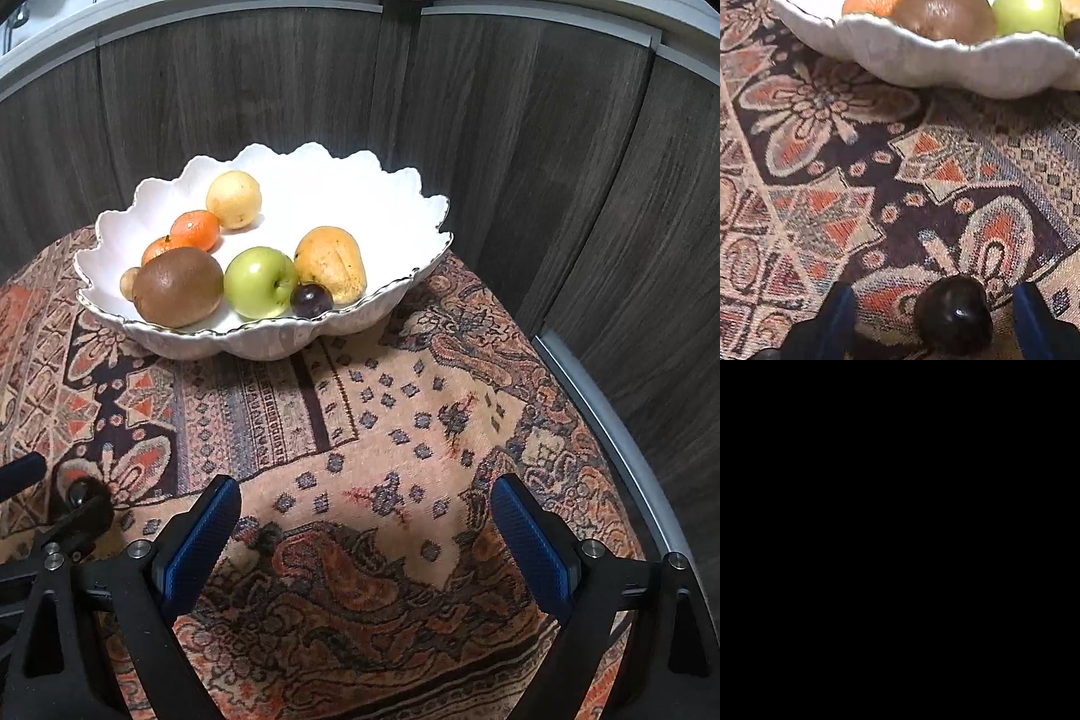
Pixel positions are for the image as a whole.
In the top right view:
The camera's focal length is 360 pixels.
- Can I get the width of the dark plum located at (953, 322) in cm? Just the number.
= 2.7
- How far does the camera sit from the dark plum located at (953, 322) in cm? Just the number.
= 11.5
